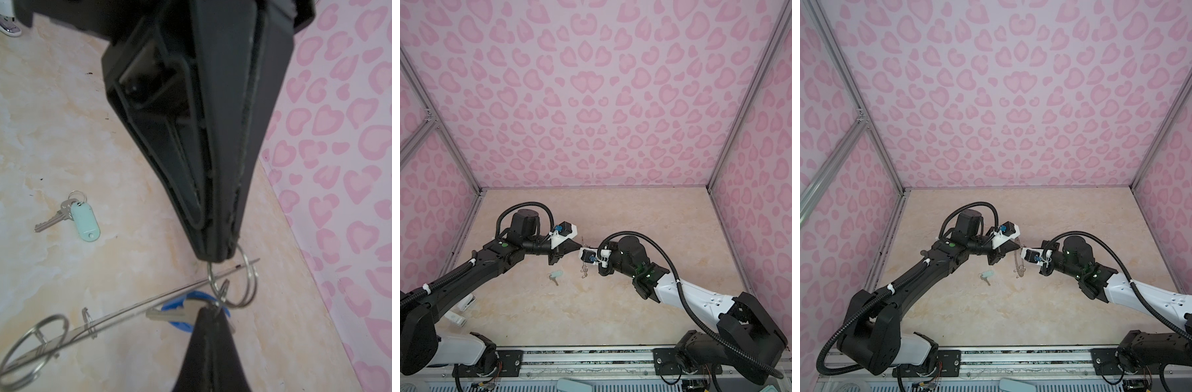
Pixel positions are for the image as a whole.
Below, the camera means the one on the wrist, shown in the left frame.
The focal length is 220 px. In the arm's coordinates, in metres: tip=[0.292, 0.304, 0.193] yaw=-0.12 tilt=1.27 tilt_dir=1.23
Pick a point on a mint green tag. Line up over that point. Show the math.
Mint green tag: pixel (85, 217)
Spot straight below the gripper: (91, 367)
Gap right in the image ~ -0.055 m
Gap up in the image ~ 0.132 m
Image right, in the arm's axes = (cos(yaw), sin(yaw)) = (cos(-0.12), sin(-0.12)) = (0.993, -0.120)
Image up, in the arm's axes = (-sin(yaw), cos(yaw)) = (0.120, 0.993)
Move = gap right * image right + gap up * image up = -0.055 * (0.993, -0.120) + 0.132 * (0.120, 0.993) = (-0.039, 0.138) m
Goal = tip + move = (0.292, 0.304) + (-0.039, 0.138) = (0.253, 0.442) m
Distance to move = sqrt((-0.039)**2 + 0.138**2) = 0.143 m
Lined up already (within 0.02 m)? 0.143 >= 0.02, so no
